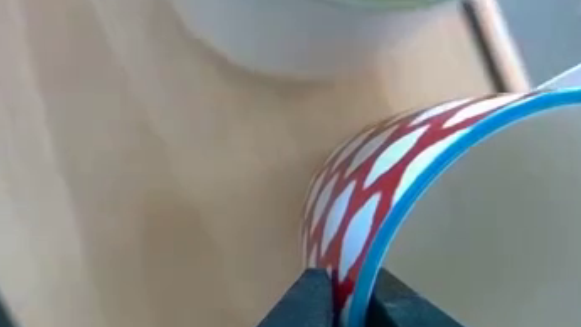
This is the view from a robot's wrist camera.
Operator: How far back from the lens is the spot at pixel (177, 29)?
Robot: 7.8 inches.
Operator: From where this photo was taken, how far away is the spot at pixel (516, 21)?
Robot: 46.0 inches.
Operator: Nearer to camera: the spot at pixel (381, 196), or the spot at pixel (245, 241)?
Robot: The spot at pixel (381, 196).
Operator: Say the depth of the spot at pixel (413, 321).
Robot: 3.0 inches.
